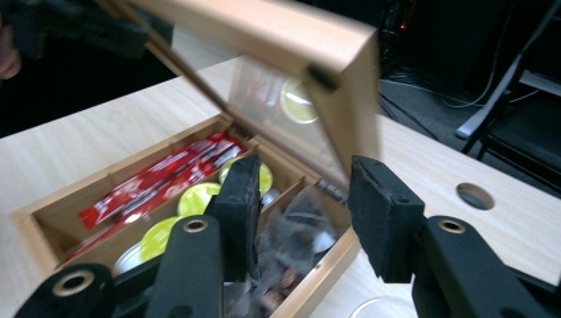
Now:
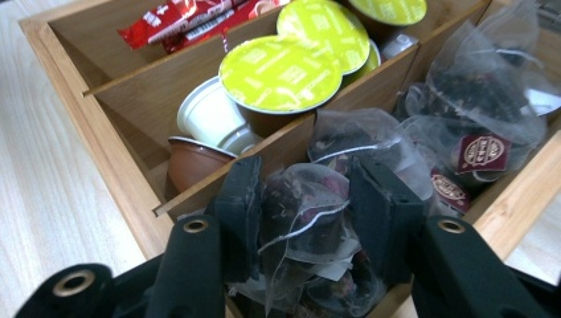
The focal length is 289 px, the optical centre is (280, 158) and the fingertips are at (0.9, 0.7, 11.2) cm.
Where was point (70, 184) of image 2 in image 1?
out of view
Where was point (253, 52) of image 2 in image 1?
[160, 232]
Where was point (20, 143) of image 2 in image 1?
out of view
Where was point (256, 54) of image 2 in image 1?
[161, 234]
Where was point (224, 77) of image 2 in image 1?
[142, 252]
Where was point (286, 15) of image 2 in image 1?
[185, 199]
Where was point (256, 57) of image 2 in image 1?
[161, 236]
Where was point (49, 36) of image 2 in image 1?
[32, 225]
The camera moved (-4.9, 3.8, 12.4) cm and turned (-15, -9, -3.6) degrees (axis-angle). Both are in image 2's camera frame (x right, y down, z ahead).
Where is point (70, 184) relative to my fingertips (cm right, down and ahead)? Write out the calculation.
In image 1: out of view, so can't triangulate
Estimated depth ≈ 18.4 cm
Right of the camera = (x − centre x) × depth ÷ focal length = (70 − 280) × 18.4 ÷ 289 = -13.4 cm
Down from the camera = (y − centre y) × depth ÷ focal length = (184 − 158) × 18.4 ÷ 289 = 1.7 cm
From the fingertips = (right, down, depth) − fingertips = (-13.4, 1.7, 18.4) − (0.9, 0.7, 11.2) = (-14.3, 1.0, 7.2) cm
Between the fingers? no
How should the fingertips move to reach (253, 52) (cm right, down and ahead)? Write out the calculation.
In image 1: (160, 232)
Lens distortion: small
Without the rotation = (160, 232) rotated by (15, 9, 3.6) degrees = (211, 147)
Disparity in y = 147 − 52 = 95 px
Pixels from centre = 147 − 158 = -11 px
Depth = (focal length × move down − pixels from centre × move ahead) ÷ disparity = (289 × 3.8 − (-11) × 12.4) ÷ 95 = (1098.2 − (-136.4)) ÷ 95 = 1234.6 ÷ 95 = 13.0 cm
Right of the camera = (x − centre x) × depth ÷ focal length = (253 − 280) × 13.0 ÷ 289 = -1.2 cm
Down from the camera = (y − centre y) × depth ÷ focal length = (52 − 158) × 13.0 ÷ 289 = -4.8 cm
From the fingertips = (right, down, depth) − fingertips = (-1.2, -4.8, 13.0) − (0.9, 0.7, 11.2) = (-2.1, -5.5, 1.8) cm
Between the fingers? no
